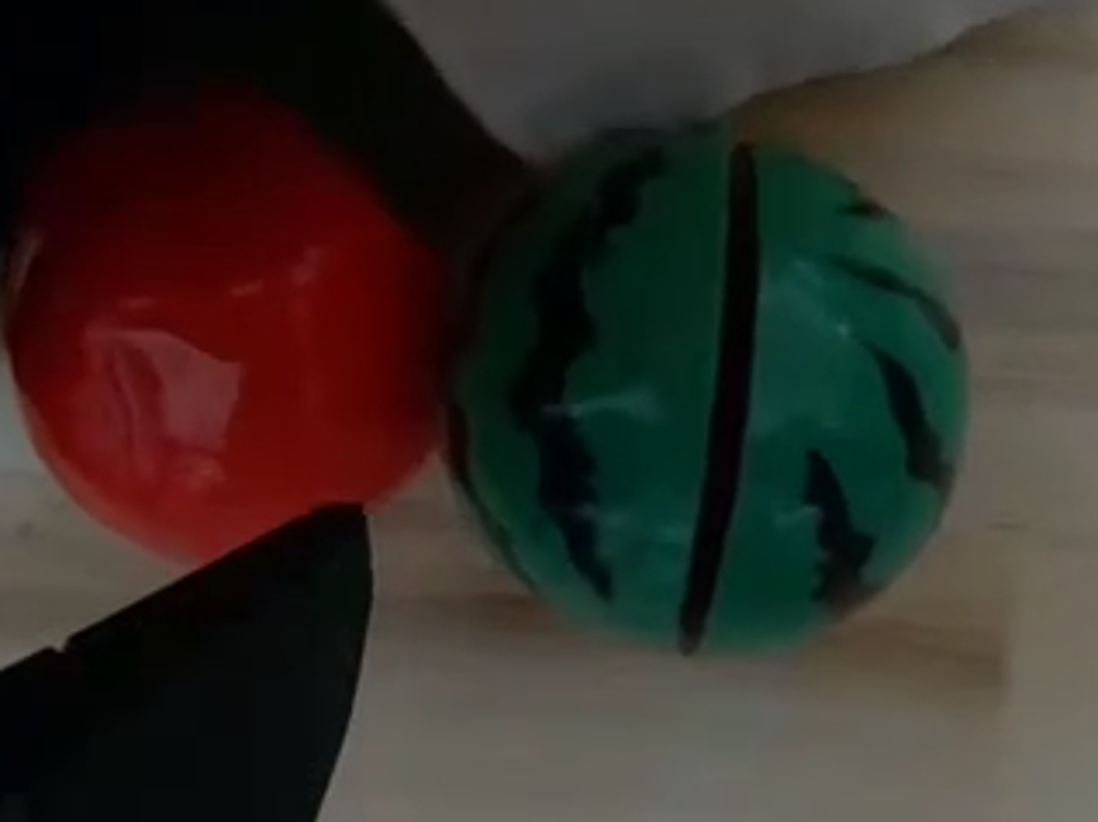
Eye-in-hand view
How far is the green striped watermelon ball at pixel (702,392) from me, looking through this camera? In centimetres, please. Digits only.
10
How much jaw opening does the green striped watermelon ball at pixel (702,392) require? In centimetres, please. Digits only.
5
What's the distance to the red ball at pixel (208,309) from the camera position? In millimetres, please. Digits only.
114
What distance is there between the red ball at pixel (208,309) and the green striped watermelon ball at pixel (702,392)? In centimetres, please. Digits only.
5
